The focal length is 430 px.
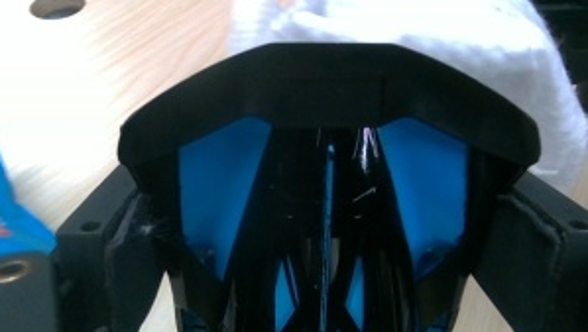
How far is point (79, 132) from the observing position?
0.289 meters

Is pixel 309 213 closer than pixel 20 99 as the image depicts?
Yes

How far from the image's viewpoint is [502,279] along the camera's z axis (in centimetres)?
7.9

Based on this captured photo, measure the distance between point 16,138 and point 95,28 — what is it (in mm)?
135

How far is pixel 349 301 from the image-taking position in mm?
86

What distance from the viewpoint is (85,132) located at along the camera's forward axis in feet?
0.949

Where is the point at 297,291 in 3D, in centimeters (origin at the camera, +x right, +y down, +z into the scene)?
(0.1, 2.5, 8.5)

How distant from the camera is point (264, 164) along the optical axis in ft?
0.247

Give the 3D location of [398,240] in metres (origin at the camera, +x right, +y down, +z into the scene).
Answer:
(0.019, 0.014, 0.081)

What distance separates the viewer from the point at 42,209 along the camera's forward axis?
24.9 cm

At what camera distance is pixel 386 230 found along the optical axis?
8.1 centimetres

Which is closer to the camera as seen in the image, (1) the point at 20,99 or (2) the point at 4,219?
(2) the point at 4,219

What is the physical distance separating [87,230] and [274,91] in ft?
0.119

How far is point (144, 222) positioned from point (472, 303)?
0.704 ft

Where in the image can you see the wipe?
(445, 18)

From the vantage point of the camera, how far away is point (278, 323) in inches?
3.45

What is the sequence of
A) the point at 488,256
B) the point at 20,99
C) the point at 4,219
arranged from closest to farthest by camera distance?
1. the point at 488,256
2. the point at 4,219
3. the point at 20,99

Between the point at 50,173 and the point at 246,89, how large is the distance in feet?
0.831
